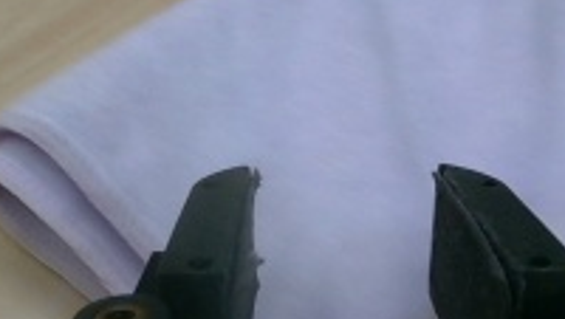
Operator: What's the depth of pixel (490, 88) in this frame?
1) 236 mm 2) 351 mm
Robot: 1
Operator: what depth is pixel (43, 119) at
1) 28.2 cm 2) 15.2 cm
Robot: 2
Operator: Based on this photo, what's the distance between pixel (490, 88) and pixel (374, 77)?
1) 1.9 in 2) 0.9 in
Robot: 1
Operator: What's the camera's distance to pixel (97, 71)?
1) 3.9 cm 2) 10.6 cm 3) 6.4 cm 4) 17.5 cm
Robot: 4
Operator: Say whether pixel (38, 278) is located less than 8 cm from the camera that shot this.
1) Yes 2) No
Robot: 2
